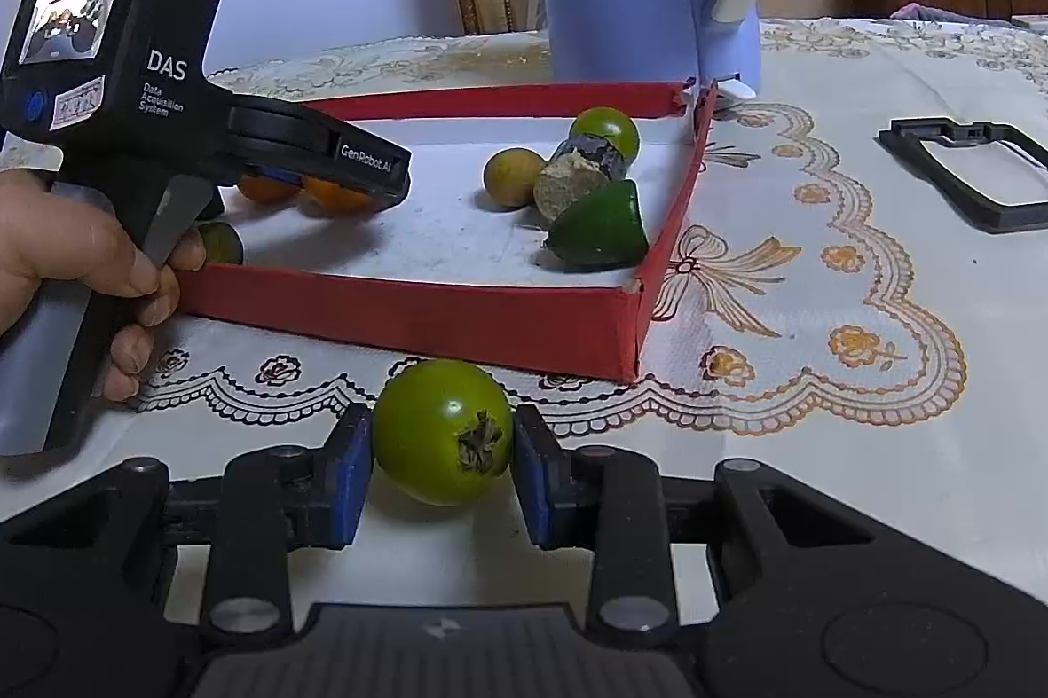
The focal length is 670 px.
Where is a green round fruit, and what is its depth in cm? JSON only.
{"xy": [445, 443], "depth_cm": 12.7}
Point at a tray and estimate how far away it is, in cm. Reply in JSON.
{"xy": [449, 309], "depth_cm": 20.7}
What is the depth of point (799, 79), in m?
0.408
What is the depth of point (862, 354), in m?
0.183
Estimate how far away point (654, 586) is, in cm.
6.0
